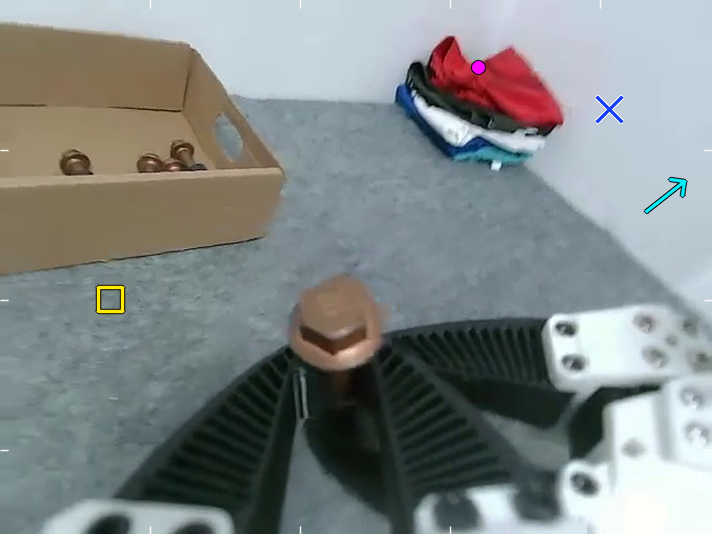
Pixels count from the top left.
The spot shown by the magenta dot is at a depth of 0.704 m.
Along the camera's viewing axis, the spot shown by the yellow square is 0.314 m out.
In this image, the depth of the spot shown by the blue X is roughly 0.636 m.
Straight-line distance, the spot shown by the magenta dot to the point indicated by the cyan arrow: 0.301 m.
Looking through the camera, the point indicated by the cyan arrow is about 0.587 m away.
